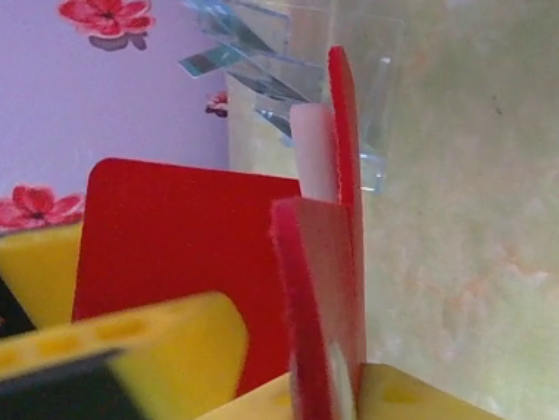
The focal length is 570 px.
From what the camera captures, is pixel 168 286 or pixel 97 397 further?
pixel 168 286

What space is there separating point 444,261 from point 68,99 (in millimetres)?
609

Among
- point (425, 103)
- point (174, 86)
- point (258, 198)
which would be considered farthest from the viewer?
point (174, 86)

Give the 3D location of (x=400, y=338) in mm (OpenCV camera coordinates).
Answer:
(68, 72, 321)

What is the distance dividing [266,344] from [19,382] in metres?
0.055

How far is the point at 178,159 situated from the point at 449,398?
72.9 cm

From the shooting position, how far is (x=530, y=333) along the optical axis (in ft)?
0.729

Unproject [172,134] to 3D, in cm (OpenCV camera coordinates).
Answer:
(-14.2, -10.2, 78.4)

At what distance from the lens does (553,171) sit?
0.207m

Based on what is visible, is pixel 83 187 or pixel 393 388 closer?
pixel 393 388

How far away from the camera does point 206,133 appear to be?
79.8 centimetres

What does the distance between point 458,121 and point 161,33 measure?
24.09 inches

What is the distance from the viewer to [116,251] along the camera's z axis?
0.493 feet

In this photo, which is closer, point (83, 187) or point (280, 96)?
point (280, 96)

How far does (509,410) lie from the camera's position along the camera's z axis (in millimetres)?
235

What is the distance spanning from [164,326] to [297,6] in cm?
39.9

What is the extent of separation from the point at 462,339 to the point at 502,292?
0.039 m

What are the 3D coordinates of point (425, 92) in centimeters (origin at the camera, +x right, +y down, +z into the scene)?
(7.6, -6.1, 29.0)

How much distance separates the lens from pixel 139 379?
11.2 cm

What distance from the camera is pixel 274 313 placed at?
14.3 cm

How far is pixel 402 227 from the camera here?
1.037 ft

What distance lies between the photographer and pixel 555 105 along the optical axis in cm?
20.5

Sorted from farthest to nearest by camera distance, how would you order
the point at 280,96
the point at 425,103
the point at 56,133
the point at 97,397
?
the point at 56,133, the point at 280,96, the point at 425,103, the point at 97,397
